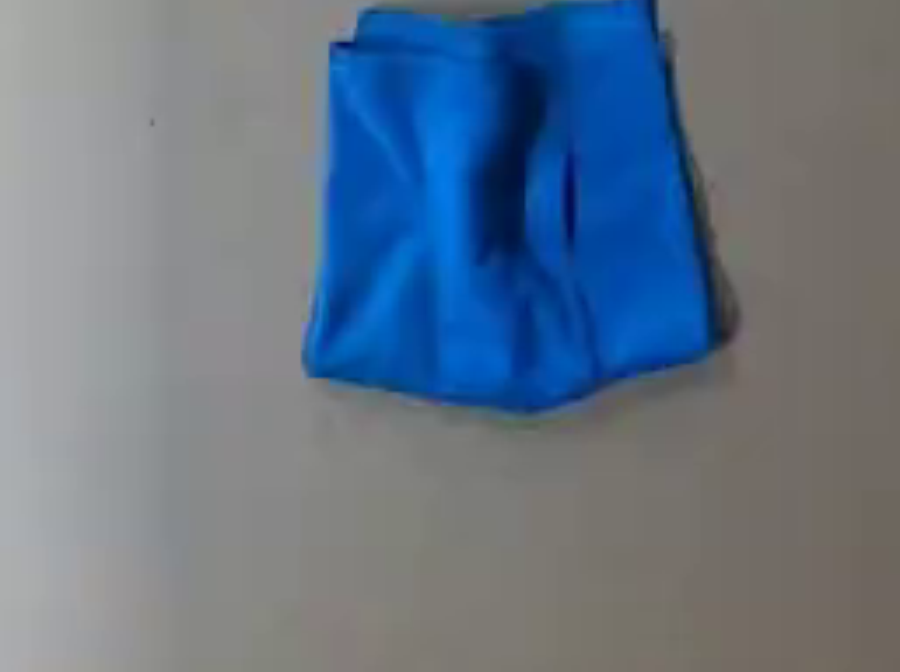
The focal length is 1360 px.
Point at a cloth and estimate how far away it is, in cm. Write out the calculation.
Location: (513, 243)
Edges: (327, 179), (677, 127)
Apparent size = √((677 − 327)² + (179 − 127)²) = 354 px
Actual size ≈ 13.8 cm
Distance = focal length × actual size / apparent size = 1360 × 13.8 / 354 = 53.0 cm
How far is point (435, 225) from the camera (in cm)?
52.6
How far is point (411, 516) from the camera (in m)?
0.575
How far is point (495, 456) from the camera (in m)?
0.568
